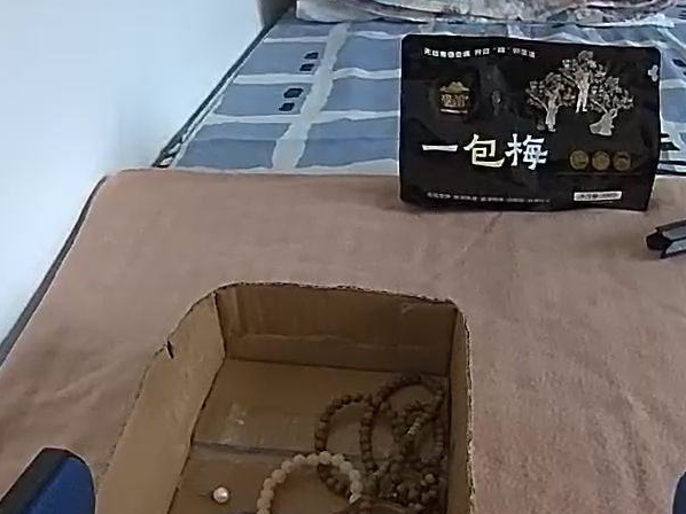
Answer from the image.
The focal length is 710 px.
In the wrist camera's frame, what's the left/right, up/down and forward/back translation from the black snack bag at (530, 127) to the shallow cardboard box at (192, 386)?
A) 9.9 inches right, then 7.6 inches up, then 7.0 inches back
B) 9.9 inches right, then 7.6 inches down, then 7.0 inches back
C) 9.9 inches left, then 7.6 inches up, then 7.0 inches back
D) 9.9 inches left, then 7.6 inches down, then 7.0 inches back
D)

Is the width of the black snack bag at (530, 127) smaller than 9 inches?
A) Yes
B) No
A)

